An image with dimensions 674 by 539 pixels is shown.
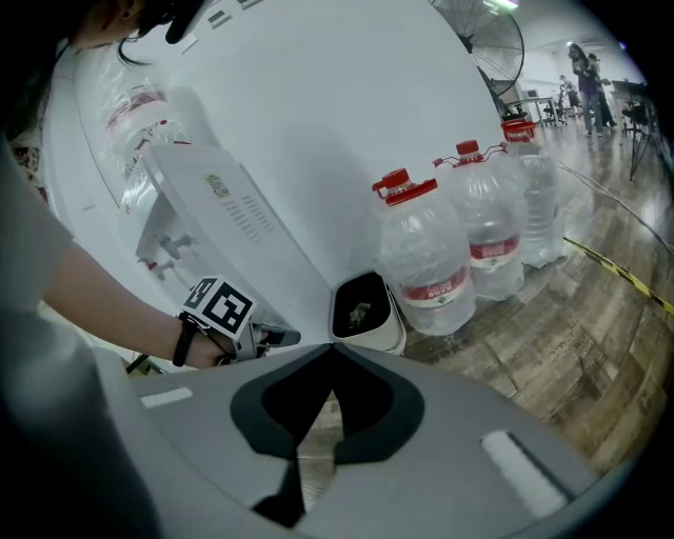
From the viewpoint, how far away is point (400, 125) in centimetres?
38.2

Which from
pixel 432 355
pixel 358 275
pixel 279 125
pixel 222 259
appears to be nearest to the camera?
pixel 222 259

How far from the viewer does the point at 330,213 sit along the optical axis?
508 mm

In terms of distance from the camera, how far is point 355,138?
0.402 metres

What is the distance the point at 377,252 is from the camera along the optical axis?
367 millimetres

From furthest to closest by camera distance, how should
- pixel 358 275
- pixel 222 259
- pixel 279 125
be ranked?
pixel 358 275 → pixel 279 125 → pixel 222 259

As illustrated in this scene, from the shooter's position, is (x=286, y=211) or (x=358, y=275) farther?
(x=358, y=275)

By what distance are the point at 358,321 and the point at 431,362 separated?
0.895 ft

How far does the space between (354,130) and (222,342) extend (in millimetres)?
586

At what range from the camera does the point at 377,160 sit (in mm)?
435

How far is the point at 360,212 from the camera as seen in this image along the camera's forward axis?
51.1 cm

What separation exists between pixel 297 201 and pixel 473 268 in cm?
60.4

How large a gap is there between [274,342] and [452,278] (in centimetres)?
41.7

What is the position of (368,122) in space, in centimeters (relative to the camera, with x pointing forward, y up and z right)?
(37.9, 43.2, 9.6)

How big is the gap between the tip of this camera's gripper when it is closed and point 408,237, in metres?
0.282

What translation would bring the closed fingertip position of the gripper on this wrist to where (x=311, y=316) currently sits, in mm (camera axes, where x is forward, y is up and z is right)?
(310, -83, -61)

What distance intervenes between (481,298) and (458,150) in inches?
19.47

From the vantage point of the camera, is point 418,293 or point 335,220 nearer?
point 418,293

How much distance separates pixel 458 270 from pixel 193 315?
507 mm

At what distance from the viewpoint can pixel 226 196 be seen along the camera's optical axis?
305mm

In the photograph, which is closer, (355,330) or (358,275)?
(355,330)

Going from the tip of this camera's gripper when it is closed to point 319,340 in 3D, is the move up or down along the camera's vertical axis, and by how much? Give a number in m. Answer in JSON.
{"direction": "down", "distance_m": 0.149}

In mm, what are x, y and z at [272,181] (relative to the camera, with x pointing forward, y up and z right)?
(448, 266, -201)

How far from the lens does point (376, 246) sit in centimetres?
37.3

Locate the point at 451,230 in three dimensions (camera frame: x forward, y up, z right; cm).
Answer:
(30.1, 7.9, 25.2)

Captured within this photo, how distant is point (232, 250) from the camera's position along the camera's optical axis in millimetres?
267

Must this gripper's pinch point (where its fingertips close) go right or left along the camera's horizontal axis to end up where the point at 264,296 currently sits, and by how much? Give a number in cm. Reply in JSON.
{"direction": "left", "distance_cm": 13.3}
